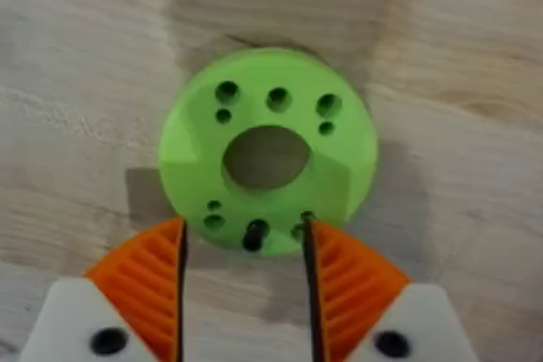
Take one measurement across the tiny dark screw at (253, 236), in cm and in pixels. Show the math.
True span: about 1.4 cm
Endpoints: (248, 250), (261, 220)
Span in pixels = sqrt((261 - 248)^2 + (250 - 220)^2) = 33 px
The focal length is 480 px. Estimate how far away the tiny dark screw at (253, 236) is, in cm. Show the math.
Distance = focal length * true span / span in pixels = 480 * 1.4 / 33 = 20.4 cm
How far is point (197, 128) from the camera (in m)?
0.18
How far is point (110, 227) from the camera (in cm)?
22.9
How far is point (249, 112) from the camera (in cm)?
18.1
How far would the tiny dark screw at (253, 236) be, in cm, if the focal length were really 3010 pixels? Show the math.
Distance = focal length * true span / span in pixels = 3010 * 1.4 / 33 = 127.7 cm
